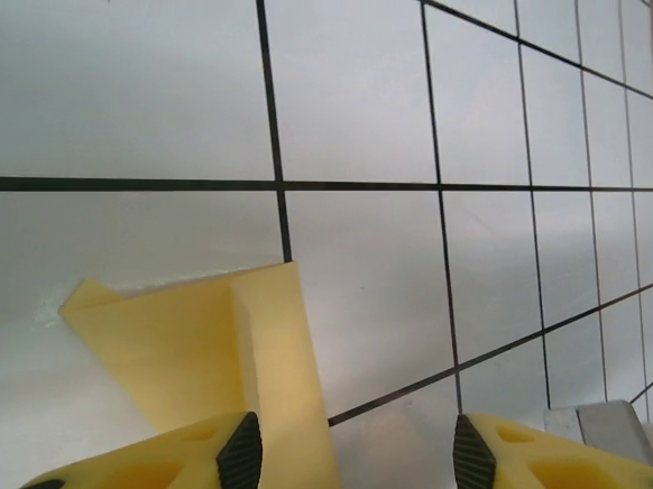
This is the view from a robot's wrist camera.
**Which way should the end effector shift to line up with the yellow paper @ (200, 350), left or right?**
Should be left.

**Along the gripper's pointing direction, how far is the fingertip plane from the yellow paper @ (200, 350)?**
Approx. 5.6cm.

